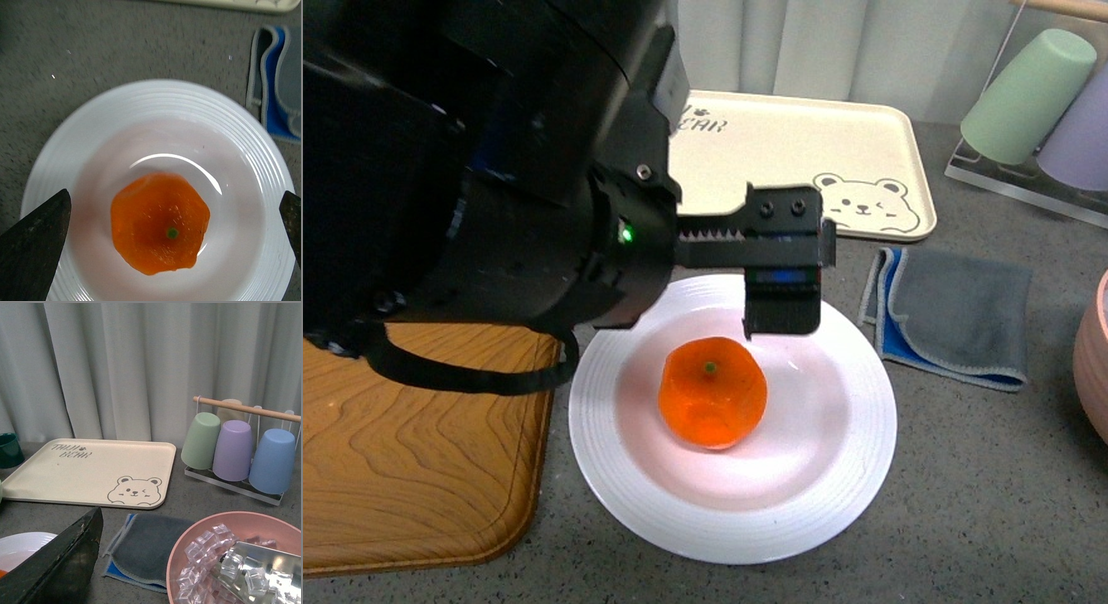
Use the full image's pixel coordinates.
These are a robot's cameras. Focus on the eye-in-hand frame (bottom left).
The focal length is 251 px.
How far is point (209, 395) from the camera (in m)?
0.655
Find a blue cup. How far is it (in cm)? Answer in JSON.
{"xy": [272, 459], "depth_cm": 43.7}
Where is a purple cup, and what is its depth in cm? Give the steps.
Location: (233, 450)
Edges: (228, 480), (238, 420)
Size in pixels = sqrt((238 - 228)^2 + (480 - 420)^2) = 61 px
Physical size: about 12.0 cm
Distance = focal length * physical size / size in pixels = 251 * 12.0 / 61 = 49.4 cm
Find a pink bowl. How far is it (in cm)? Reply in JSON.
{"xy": [180, 553], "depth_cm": 31.8}
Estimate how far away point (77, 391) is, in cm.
65.0
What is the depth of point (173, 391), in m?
0.646
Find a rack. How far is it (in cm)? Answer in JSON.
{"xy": [252, 409], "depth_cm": 52.2}
